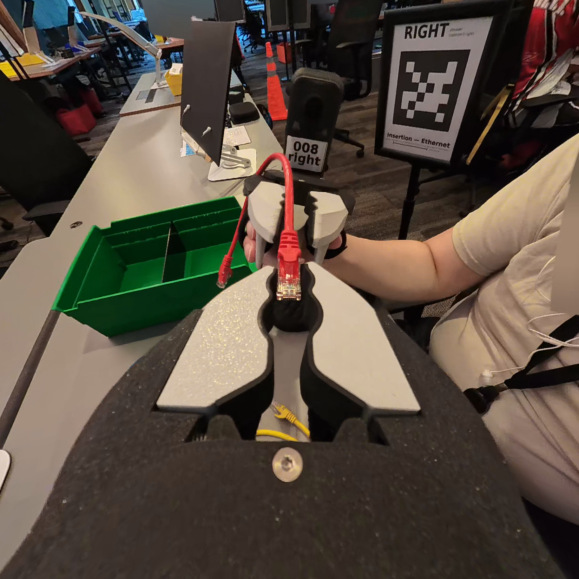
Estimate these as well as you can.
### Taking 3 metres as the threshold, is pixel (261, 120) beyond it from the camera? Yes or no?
no

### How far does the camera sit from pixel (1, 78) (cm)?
It's about 104.2 centimetres away.

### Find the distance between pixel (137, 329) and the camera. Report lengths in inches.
That's 17.7 inches.

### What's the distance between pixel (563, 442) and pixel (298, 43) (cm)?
About 262.3 centimetres apart.

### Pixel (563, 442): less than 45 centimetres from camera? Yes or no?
yes

